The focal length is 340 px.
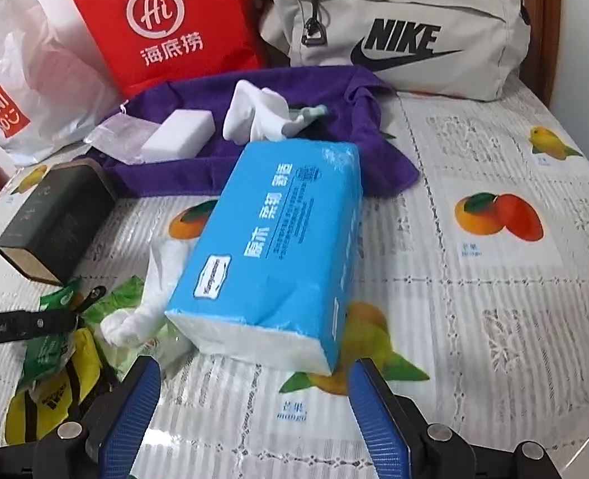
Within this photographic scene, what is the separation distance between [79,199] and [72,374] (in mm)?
175

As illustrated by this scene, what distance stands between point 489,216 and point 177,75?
0.445 metres

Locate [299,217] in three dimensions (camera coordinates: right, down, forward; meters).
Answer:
(0.003, -0.012, 0.197)

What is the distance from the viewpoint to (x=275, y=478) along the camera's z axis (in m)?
0.154

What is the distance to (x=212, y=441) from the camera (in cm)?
17.1

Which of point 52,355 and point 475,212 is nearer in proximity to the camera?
point 52,355

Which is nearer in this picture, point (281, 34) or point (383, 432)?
point (383, 432)

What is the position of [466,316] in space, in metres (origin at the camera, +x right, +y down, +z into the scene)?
(0.114, 0.047, 0.202)

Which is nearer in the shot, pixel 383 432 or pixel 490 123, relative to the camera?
pixel 383 432

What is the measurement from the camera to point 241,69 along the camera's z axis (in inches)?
17.69

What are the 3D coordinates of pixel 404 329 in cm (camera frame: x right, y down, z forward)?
(7.0, 5.5, 20.4)

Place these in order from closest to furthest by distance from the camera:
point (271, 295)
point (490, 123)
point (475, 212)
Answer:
point (271, 295)
point (475, 212)
point (490, 123)

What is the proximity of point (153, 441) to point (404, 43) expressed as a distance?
0.459 m

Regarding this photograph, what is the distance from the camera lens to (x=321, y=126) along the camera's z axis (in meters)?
0.358

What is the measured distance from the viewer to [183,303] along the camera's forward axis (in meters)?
0.174

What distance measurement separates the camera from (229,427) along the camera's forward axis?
176 mm

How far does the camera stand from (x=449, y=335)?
196 mm

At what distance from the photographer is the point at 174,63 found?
0.436 metres

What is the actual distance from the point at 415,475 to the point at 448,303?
0.167m

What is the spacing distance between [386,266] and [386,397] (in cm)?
15.3

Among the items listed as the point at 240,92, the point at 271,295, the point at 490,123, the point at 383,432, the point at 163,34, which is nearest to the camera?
the point at 383,432

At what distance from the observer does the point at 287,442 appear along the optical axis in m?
0.167

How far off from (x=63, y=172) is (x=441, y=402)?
38.1cm
